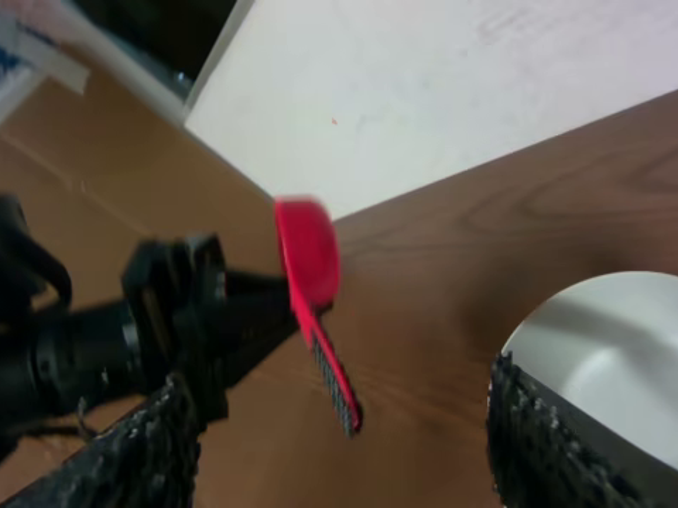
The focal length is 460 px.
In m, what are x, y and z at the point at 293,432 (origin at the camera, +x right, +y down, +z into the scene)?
(-0.057, 0.222, 0.568)

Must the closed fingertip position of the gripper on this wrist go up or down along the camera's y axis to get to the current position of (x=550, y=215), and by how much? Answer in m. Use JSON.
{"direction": "up", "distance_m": 0.072}

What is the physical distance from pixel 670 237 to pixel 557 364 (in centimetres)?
14.6

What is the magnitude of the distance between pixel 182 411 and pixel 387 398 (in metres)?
0.394

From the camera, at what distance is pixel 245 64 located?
68.9cm

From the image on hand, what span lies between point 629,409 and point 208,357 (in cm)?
22.0

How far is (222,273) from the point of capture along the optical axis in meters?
0.269

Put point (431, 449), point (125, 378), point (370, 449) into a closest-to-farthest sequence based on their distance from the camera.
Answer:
1. point (125, 378)
2. point (431, 449)
3. point (370, 449)

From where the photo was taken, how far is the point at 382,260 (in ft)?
2.209

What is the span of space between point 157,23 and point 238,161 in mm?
287

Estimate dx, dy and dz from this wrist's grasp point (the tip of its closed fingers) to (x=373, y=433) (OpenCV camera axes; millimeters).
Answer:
(36, 142, 355)

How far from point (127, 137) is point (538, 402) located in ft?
3.053

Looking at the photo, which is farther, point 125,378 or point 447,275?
point 447,275

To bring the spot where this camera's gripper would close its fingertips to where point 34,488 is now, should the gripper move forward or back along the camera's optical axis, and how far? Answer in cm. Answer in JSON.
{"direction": "back", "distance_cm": 3.4}

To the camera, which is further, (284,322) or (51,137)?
(51,137)

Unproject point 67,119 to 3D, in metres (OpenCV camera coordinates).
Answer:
(-0.490, -0.243, 0.807)

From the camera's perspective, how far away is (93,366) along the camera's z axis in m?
0.225

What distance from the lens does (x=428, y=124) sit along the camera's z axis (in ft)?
1.988

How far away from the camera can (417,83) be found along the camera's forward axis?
22.01 inches

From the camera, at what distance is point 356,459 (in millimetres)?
446

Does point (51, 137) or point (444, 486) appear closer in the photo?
point (444, 486)

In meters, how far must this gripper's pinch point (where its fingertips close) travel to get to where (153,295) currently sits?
0.155

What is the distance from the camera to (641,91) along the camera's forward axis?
43.8 cm

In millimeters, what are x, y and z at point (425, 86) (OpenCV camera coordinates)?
(105, -203, 557)

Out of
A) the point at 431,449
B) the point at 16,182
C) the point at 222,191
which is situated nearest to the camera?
the point at 431,449

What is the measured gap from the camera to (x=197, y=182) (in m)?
0.926

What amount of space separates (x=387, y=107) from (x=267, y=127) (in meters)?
0.260
